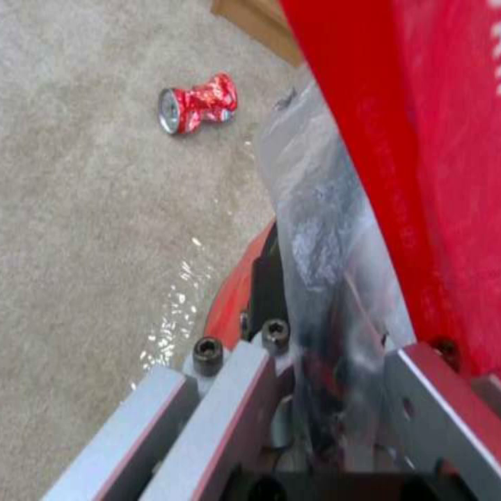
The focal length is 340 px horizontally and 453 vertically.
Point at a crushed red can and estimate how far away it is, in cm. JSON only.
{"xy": [197, 101], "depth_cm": 55.0}
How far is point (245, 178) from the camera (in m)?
0.59
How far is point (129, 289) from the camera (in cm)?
43.4
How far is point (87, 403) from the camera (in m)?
0.36
